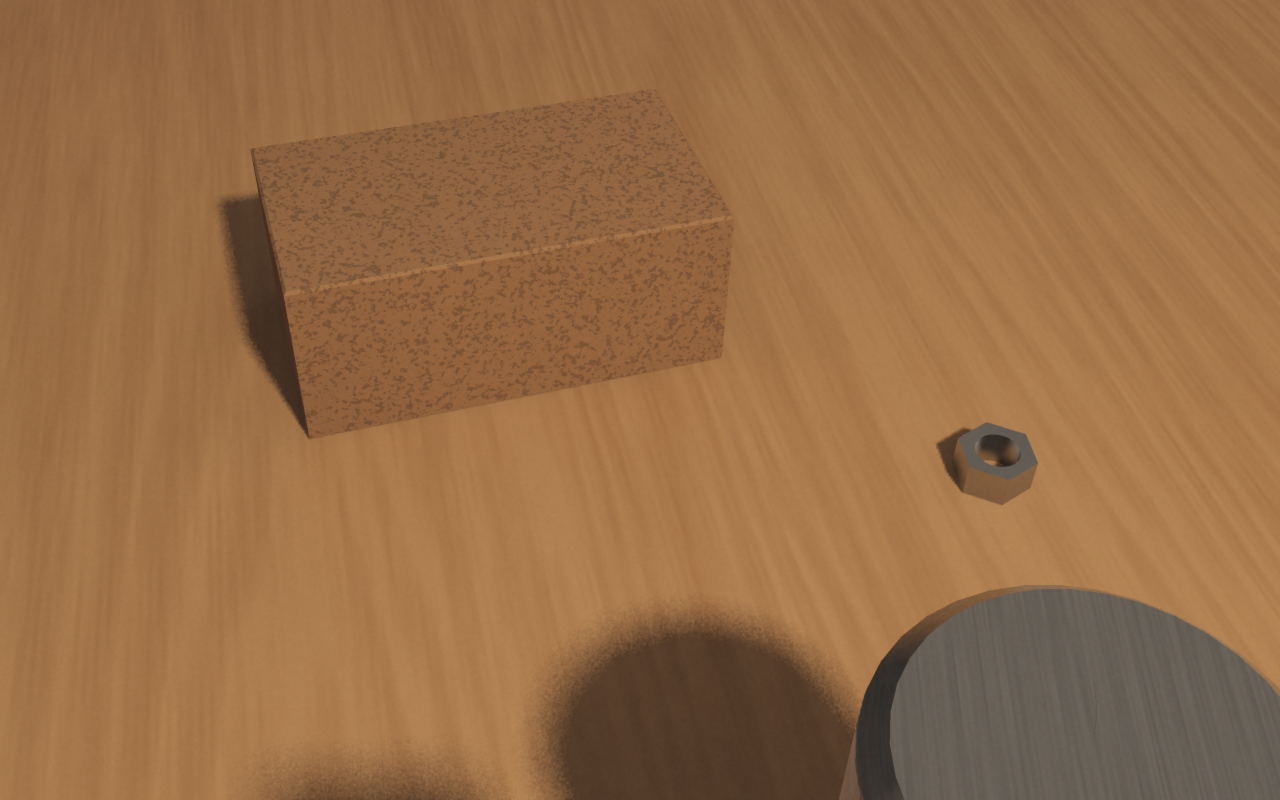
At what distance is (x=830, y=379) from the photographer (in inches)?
16.87

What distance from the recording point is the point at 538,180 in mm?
407

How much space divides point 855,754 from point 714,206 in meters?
0.23

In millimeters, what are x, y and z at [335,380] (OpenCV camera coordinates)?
(-82, -5, 392)

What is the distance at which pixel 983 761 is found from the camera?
194mm

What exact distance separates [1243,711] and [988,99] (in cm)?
38.0

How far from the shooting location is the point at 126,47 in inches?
21.77

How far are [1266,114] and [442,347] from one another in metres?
0.34

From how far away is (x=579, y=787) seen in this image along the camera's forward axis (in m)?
0.33

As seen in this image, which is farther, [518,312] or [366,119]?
[366,119]

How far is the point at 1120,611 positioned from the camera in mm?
213

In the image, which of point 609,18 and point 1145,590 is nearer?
point 1145,590

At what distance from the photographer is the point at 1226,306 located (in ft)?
1.50

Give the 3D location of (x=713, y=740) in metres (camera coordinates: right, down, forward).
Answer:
(0.017, 0.079, 0.337)

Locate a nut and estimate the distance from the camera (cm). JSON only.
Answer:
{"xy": [999, 451], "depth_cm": 40.3}

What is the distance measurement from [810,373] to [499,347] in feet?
0.31

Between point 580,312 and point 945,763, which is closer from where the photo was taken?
point 945,763

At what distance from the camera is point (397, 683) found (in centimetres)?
34.6
